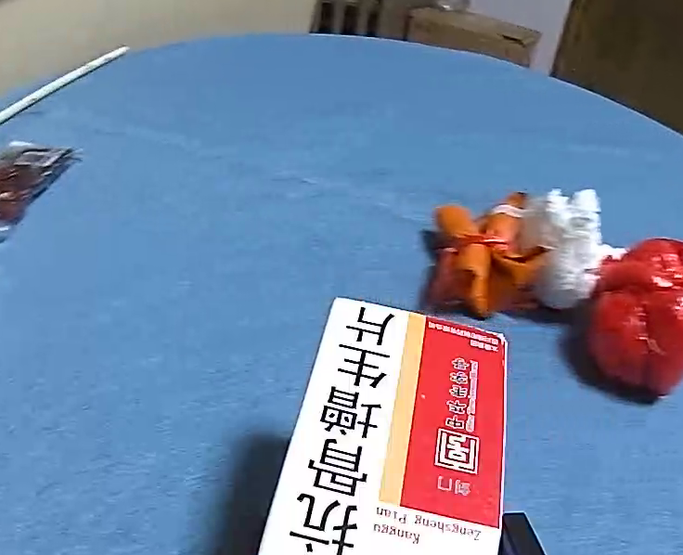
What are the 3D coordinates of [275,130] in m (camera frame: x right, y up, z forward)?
(-0.045, 0.100, 0.373)

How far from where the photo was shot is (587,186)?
1.211 feet

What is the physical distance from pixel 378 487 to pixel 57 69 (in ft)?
1.788

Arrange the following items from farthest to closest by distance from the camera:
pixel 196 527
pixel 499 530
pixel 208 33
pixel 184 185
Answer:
pixel 208 33, pixel 184 185, pixel 196 527, pixel 499 530

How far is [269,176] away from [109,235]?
0.097 meters

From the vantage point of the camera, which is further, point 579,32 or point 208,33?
point 579,32

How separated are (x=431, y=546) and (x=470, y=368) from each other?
0.141 ft

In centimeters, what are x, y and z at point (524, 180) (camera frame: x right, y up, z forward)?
(11.8, 6.7, 35.9)

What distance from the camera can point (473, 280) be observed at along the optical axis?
0.234 m

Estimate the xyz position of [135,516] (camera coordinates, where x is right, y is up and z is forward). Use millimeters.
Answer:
(-62, -68, 151)

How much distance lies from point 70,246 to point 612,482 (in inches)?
10.04

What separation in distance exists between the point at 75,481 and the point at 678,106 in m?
2.732

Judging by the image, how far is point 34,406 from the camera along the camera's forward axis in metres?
0.178

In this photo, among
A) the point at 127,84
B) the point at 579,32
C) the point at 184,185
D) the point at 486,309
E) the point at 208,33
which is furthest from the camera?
the point at 579,32

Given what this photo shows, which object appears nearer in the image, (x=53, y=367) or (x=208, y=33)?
(x=53, y=367)

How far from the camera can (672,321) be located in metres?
0.195

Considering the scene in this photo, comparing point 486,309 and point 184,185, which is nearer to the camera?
point 486,309

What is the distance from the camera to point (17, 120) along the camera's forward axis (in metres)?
0.381

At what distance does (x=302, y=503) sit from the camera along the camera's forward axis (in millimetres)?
99

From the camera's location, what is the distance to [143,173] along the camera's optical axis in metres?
0.315

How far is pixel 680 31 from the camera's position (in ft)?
6.606

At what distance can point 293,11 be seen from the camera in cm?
81.8

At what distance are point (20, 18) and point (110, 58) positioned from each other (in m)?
0.103
